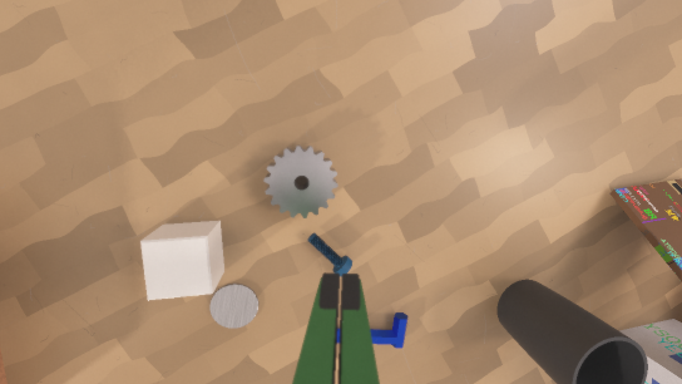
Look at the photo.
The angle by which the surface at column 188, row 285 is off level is 0 deg.
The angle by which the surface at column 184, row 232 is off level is 89 deg.
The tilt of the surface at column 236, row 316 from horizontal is 0 deg.
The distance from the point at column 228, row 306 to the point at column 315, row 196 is 8.0 centimetres.
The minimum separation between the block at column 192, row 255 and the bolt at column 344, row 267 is 4.5 centimetres.
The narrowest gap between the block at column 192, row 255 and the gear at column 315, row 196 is 3.0 centimetres.
